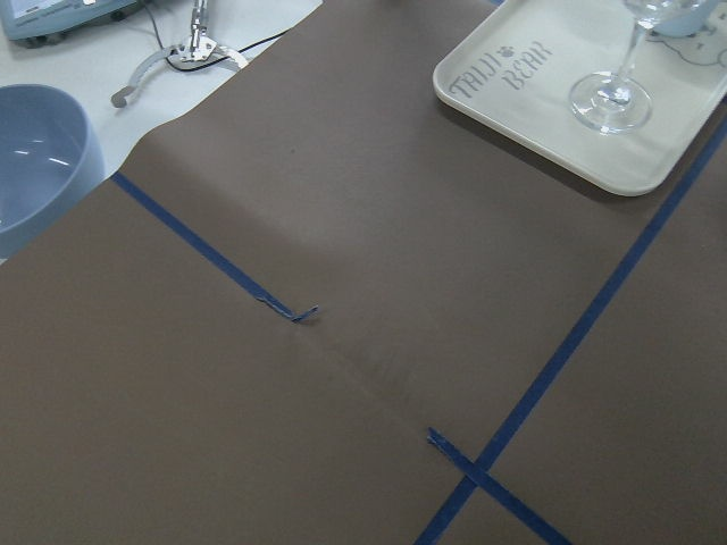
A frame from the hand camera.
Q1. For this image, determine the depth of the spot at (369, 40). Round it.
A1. 0.54 m

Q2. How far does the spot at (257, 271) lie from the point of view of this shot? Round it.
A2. 0.42 m

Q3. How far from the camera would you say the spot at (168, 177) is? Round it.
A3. 0.48 m

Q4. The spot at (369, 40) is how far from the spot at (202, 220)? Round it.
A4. 0.25 m

